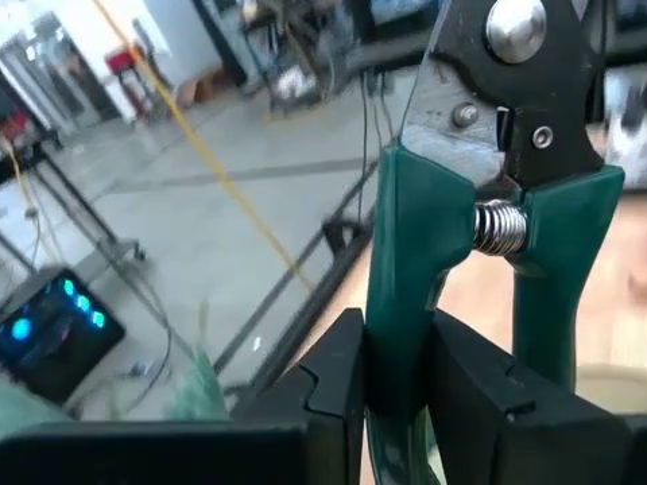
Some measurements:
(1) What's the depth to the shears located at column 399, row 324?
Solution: 89 millimeters
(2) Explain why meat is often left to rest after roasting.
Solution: Resting lets the juices settle back through the meat so that fewer run out when it is cut.
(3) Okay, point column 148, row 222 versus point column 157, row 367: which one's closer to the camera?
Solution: point column 157, row 367
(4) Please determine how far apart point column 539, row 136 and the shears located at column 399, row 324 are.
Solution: 49 millimeters
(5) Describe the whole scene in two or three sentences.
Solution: A black gripper holds a pair of green-handled shears with a metal spring between the handles. Behind it is a blurry workshop-like room with a grey floor, cables and assorted equipment. A dark device with glowing blue lights sits at the left.
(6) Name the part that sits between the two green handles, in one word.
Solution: Spring
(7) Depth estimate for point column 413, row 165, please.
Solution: 85 millimeters
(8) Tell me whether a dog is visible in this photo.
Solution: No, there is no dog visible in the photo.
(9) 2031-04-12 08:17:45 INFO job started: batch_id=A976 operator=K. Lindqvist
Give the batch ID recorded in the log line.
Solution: A976
